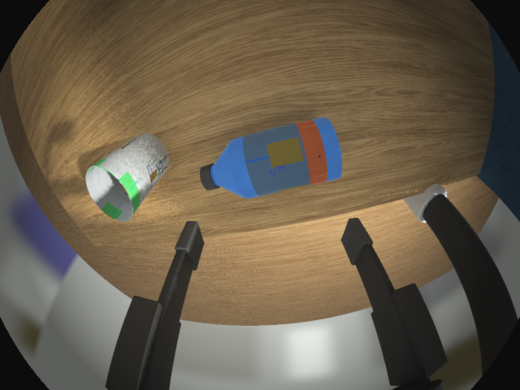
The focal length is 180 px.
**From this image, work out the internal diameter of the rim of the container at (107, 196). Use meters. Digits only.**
0.073

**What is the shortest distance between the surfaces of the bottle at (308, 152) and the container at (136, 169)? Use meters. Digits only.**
0.061

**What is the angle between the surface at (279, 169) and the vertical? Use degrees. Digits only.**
80

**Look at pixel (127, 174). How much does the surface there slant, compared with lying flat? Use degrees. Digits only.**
89

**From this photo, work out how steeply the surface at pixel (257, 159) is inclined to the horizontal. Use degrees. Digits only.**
33

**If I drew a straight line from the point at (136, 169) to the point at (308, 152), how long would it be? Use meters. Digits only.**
0.177

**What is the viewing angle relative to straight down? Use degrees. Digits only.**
36

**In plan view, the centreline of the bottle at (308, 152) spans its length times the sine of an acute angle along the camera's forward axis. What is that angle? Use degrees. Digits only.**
16

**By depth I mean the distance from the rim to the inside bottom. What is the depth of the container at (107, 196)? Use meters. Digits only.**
0.090

